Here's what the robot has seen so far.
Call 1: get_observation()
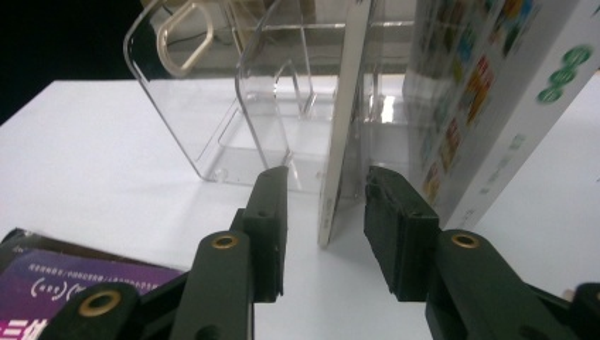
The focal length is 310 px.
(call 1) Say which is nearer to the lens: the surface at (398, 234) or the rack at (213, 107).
the surface at (398, 234)
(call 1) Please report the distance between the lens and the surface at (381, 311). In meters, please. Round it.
about 0.20 metres
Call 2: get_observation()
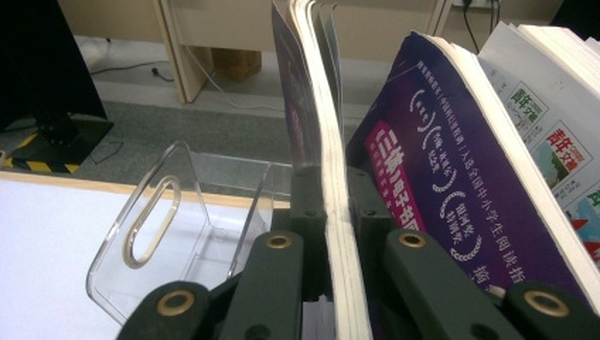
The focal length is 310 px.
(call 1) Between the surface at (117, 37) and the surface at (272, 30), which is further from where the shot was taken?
the surface at (117, 37)
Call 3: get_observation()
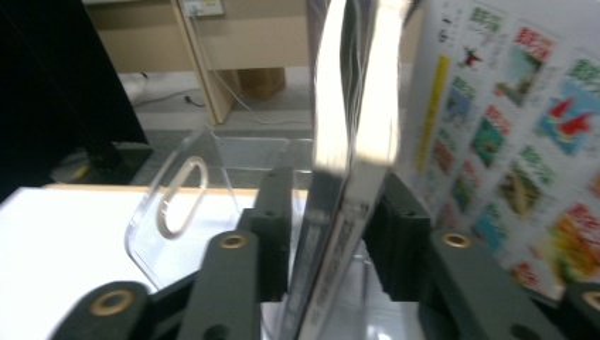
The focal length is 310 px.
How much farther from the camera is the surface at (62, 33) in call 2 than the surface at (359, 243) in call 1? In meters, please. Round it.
0.85 metres
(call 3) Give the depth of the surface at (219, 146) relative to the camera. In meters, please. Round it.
about 0.31 metres
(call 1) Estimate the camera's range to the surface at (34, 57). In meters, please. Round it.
about 1.20 metres
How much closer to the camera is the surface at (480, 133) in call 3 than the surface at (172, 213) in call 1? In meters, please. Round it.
0.12 metres
